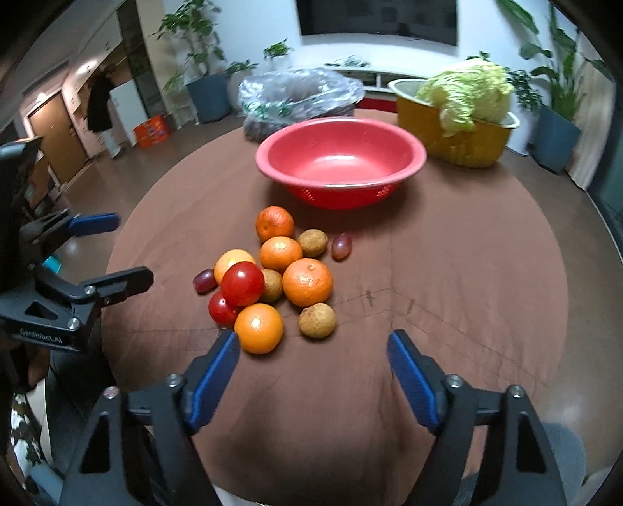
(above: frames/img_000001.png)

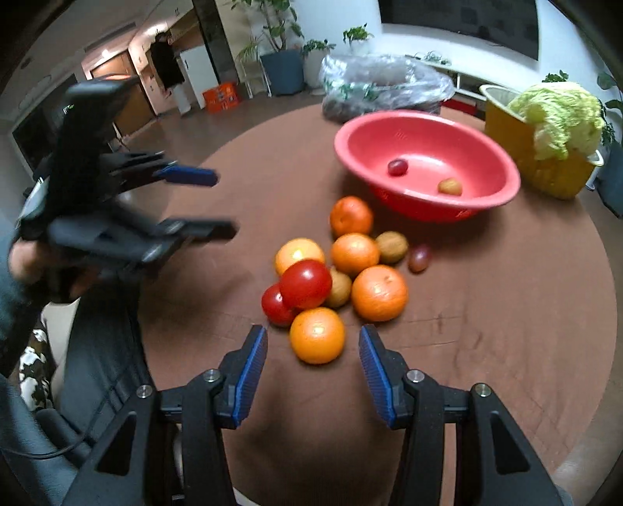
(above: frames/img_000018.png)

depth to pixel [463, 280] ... 16.9cm
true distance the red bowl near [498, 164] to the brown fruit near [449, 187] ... 7.1cm
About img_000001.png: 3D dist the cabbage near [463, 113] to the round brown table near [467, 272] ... 18.9cm
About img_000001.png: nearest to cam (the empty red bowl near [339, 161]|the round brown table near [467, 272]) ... the round brown table
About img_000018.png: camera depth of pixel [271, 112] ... 178.9cm
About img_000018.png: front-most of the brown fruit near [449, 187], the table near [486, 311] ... the table
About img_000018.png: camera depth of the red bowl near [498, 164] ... 17.9cm
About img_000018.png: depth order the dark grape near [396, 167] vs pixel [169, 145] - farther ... pixel [169, 145]
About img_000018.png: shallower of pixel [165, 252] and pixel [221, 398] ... pixel [221, 398]
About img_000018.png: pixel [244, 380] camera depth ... 7.7cm
